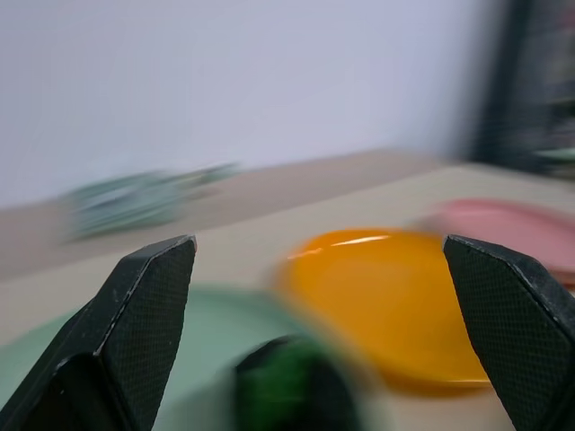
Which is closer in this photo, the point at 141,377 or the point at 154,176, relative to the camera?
the point at 141,377

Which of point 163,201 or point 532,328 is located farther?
point 163,201

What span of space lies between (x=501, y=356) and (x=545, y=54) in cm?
111.8

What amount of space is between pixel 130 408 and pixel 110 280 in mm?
24

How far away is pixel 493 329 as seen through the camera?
0.255 ft

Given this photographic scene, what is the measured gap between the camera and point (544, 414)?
0.063 m

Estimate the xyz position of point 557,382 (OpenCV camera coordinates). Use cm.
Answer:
(4.6, 2.8, 6.0)

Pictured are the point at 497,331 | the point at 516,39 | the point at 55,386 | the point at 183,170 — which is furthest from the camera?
the point at 516,39

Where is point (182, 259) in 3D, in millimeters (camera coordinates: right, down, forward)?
(-27, 11, 93)

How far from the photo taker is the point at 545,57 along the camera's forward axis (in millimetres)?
896

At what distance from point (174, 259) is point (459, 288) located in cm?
7.4

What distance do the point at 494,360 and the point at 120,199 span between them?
1.574ft

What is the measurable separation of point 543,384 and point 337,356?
158 mm

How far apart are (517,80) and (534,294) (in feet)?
3.681

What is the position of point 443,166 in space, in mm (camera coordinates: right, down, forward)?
(352, -114, 797)

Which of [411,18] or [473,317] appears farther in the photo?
[411,18]

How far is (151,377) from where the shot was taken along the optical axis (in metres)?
0.071

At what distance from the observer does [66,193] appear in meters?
0.438

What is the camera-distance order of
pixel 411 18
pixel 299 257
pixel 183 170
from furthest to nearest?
pixel 411 18
pixel 183 170
pixel 299 257

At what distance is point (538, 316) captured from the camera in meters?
0.064

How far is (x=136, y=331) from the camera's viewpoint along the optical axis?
2.59 inches

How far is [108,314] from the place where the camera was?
0.061m

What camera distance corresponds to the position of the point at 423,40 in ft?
2.783
